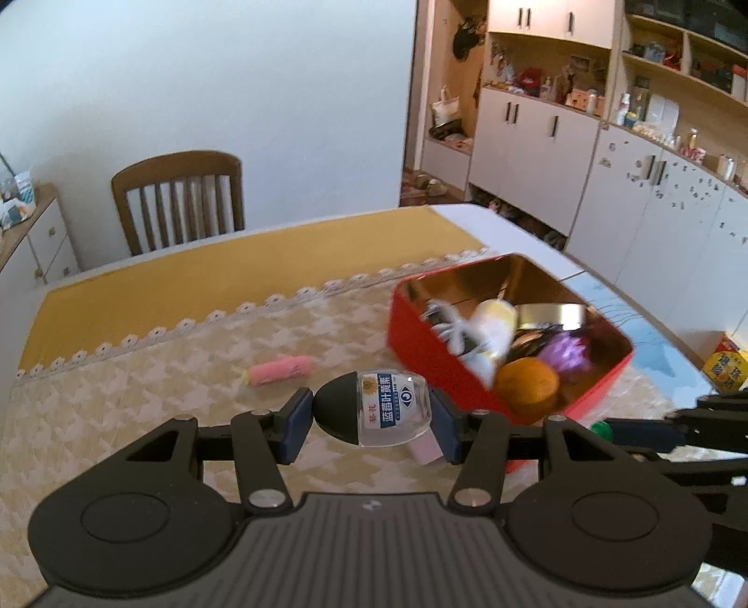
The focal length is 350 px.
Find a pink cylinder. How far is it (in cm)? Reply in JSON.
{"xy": [284, 368], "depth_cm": 29.6}
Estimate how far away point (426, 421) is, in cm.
13.5
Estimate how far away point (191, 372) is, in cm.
29.8
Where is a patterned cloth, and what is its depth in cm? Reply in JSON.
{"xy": [97, 421], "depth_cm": 23.7}
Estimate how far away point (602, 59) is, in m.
1.415
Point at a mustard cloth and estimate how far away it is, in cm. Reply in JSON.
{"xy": [110, 307], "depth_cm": 35.7}
